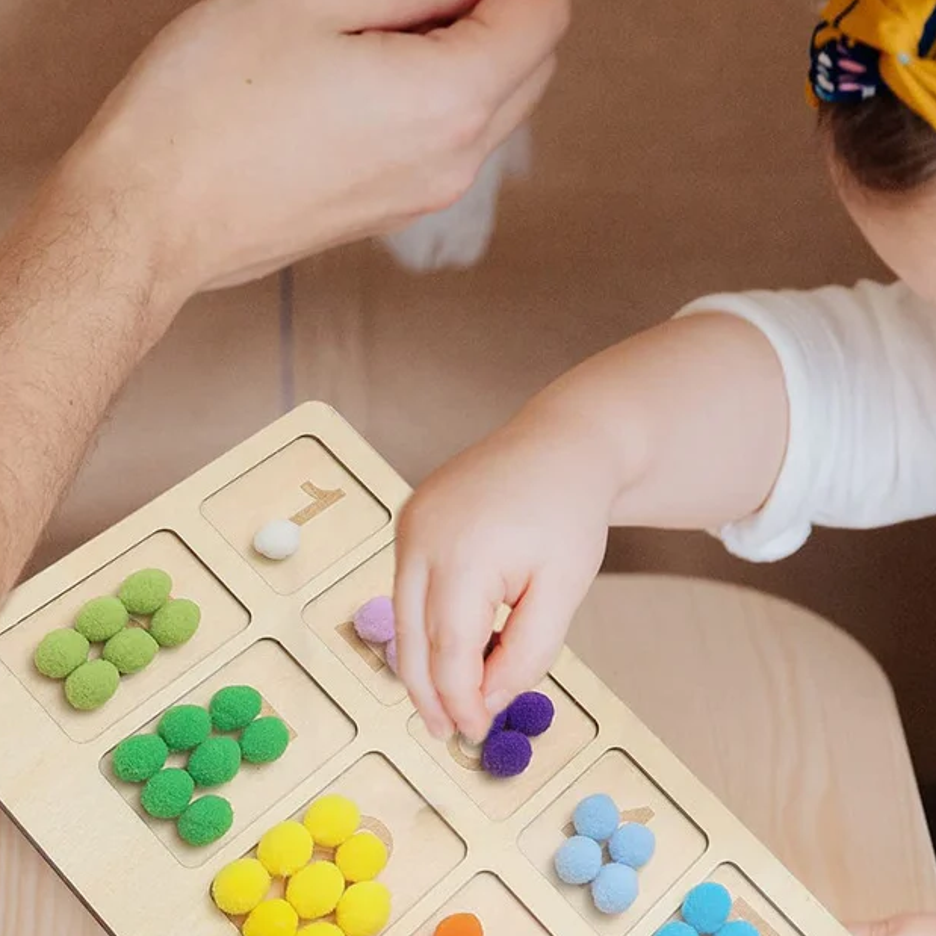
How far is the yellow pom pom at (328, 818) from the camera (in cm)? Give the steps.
Opposite edges: (312, 839), (356, 804)
True size ≈ 2.0 cm
Size in the image = √((356 - 312)² + (839 - 804)²) = 56 px
Focal length ≈ 1410 px
Depth = focal length · true size / size in the image = 1410 · 2.0 / 56 = 50.4 cm
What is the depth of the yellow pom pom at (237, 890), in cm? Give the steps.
Opposite edges: (217, 908), (264, 866)
True size ≈ 2.2 cm
Size in the image = √((264 - 217)² + (908 - 866)²) = 63 px
Depth = focal length · true size / size in the image = 1410 · 2.2 / 63 = 49.2 cm
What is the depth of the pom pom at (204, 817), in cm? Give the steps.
Opposite edges: (176, 820), (233, 820)
True size ≈ 2.0 cm
Size in the image = 233 - 176 = 57 px
Depth = focal length · true size / size in the image = 1410 · 2.0 / 57 = 49.5 cm
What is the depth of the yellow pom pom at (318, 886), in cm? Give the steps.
Opposite edges: (316, 860), (315, 919)
True size ≈ 2.1 cm
Size in the image = √((316 - 315)² + (919 - 860)²) = 59 px
Depth = focal length · true size / size in the image = 1410 · 2.1 / 59 = 50.2 cm
